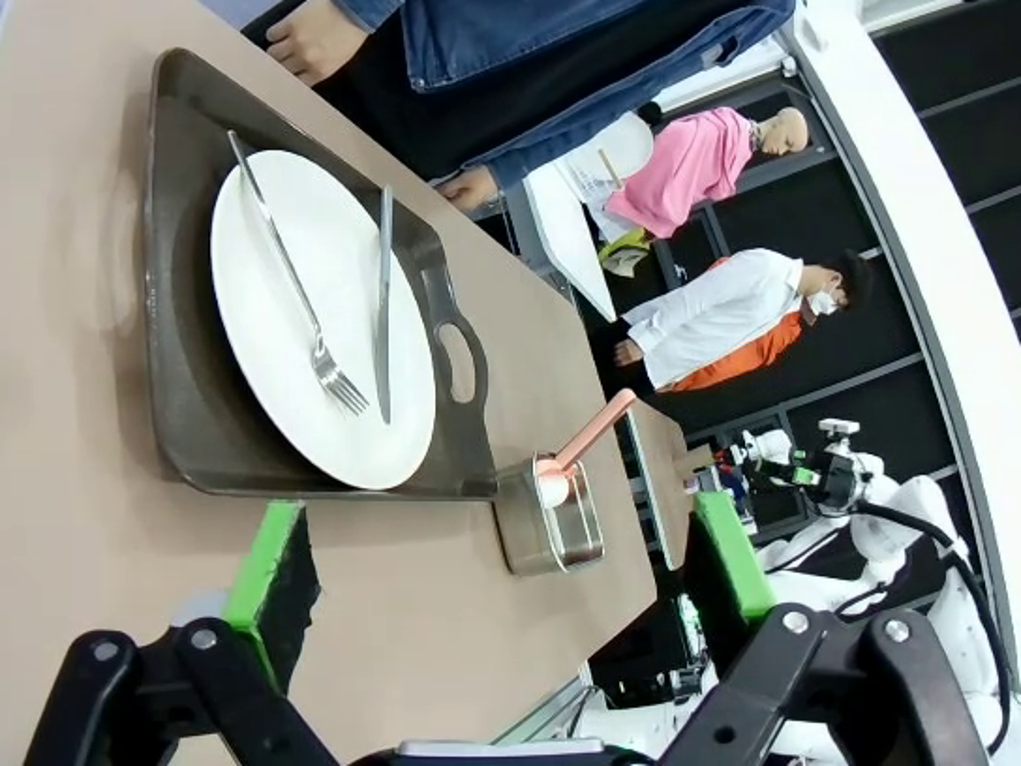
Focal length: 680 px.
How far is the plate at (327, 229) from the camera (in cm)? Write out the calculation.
Physical span ≈ 24.8 cm
Opposite edges: (252, 157), (393, 487)
Span in the image = √((393 - 252)² + (487 - 157)²) = 359 px
Distance = focal length · physical span / span in the image = 680 · 24.8 / 359 = 47.0 cm
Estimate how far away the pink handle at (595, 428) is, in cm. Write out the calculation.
Physical span ≈ 11.1 cm
Opposite edges: (558, 469), (631, 390)
Span in the image = √((631 - 558)² + (469 - 390)²) = 108 px
Distance = focal length · physical span / span in the image = 680 · 11.1 / 108 = 69.9 cm
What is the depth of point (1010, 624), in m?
3.010
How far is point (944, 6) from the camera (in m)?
3.578
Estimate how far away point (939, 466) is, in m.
3.711
